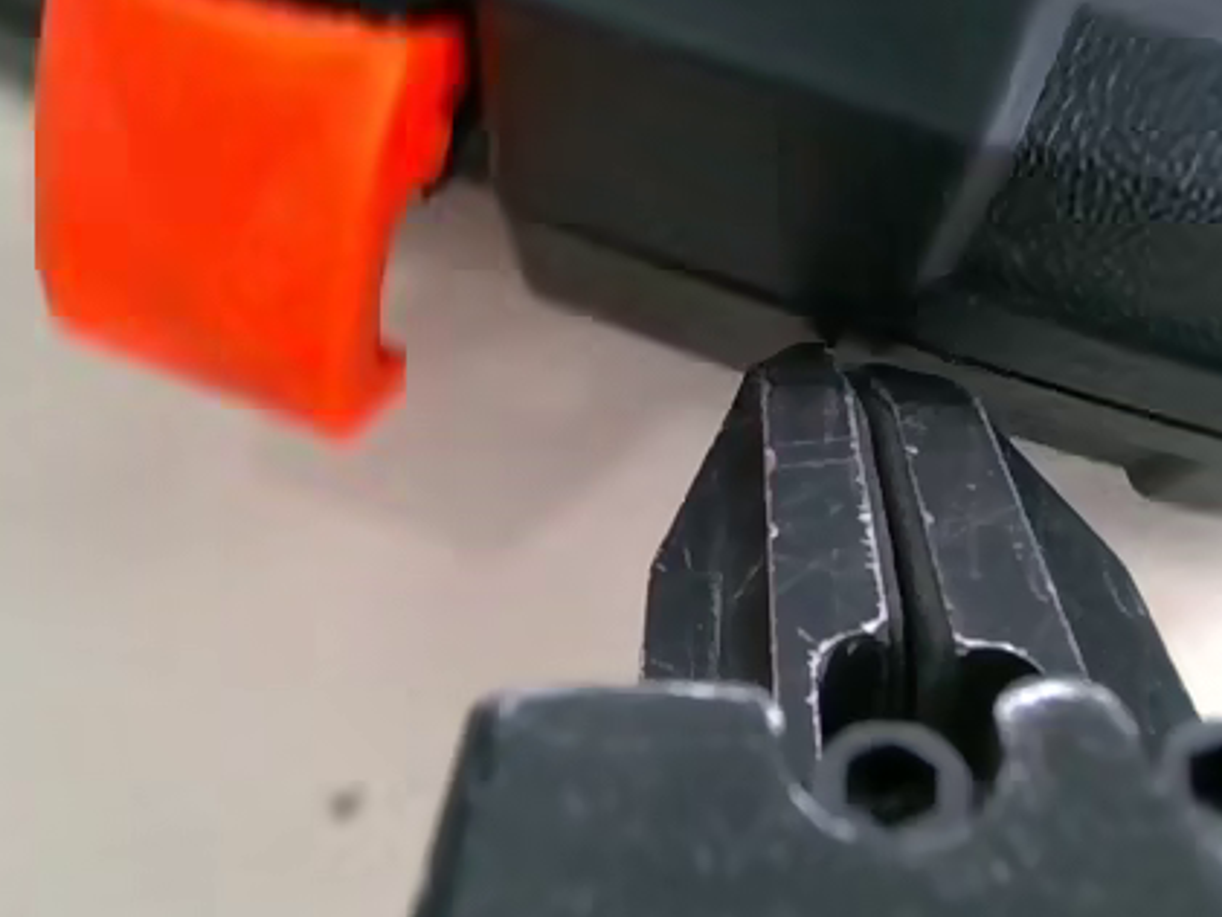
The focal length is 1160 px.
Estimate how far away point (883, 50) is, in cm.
7.2
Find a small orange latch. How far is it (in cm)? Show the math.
Location: (239, 137)
Edge pixels: (39, 128), (405, 207)
Apparent span = sqrt((405 - 39)^2 + (207 - 128)^2) = 374 px
Physical span: about 2.7 cm
Distance from the camera = focal length * physical span / apparent span = 1160 * 2.7 / 374 = 8.4 cm
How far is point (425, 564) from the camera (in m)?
0.117
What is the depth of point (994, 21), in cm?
7.1
